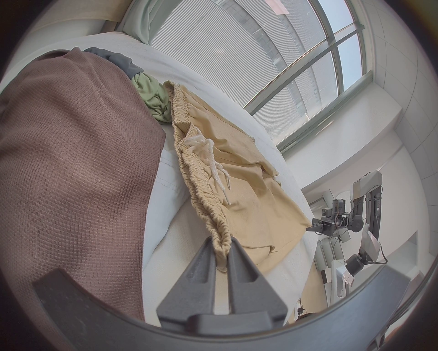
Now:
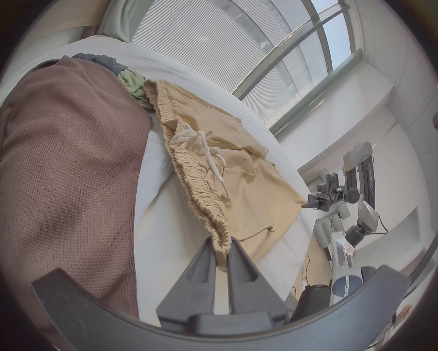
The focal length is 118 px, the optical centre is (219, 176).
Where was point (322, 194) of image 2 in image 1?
[327, 218]
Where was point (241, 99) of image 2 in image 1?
[252, 114]
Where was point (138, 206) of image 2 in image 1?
[146, 245]
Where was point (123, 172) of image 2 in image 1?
[130, 206]
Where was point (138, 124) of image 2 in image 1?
[150, 142]
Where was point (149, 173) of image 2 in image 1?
[159, 205]
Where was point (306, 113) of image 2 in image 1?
[314, 133]
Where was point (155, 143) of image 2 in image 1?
[168, 166]
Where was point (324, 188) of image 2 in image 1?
[330, 213]
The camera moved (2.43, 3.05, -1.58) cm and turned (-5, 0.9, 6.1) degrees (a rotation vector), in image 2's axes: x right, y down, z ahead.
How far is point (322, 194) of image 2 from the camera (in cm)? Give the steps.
Match in image 1: (327, 218)
Lens distortion: too large to triangulate
Estimated depth ≈ 40.8 cm
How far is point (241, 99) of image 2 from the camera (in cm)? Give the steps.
Match in image 1: (252, 114)
Lens distortion: too large to triangulate
Estimated depth ≈ 130.1 cm
